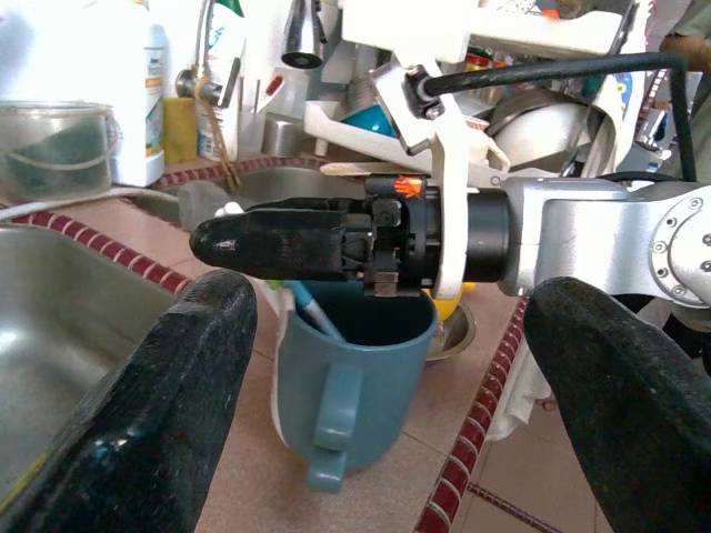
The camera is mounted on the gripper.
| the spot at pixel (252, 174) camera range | 0.750 m |
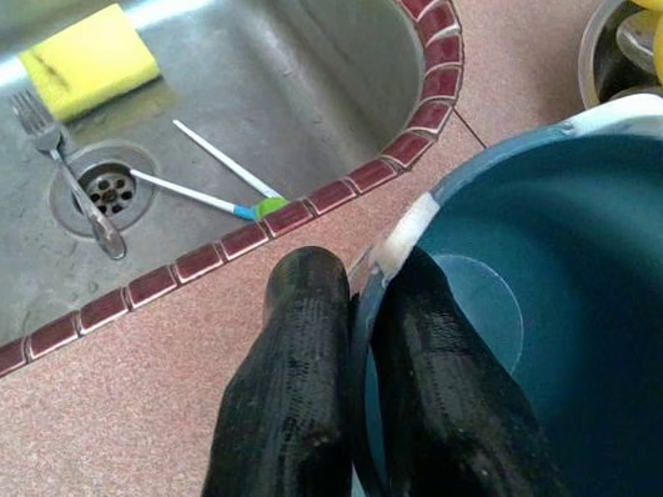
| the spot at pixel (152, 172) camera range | 0.387 m |
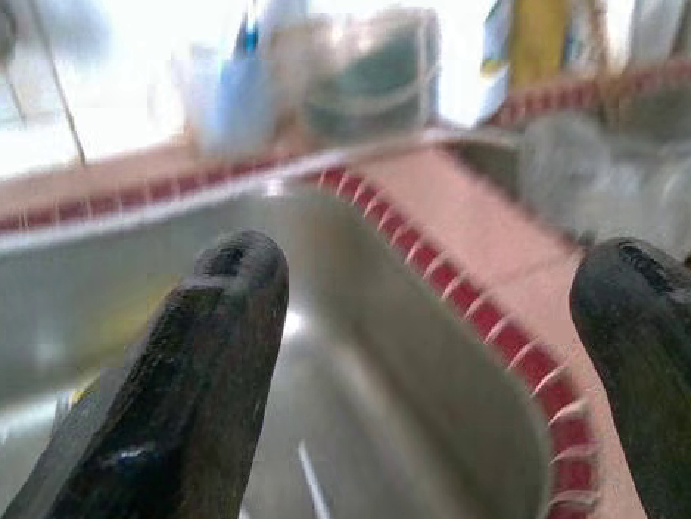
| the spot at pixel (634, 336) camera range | 0.080 m |
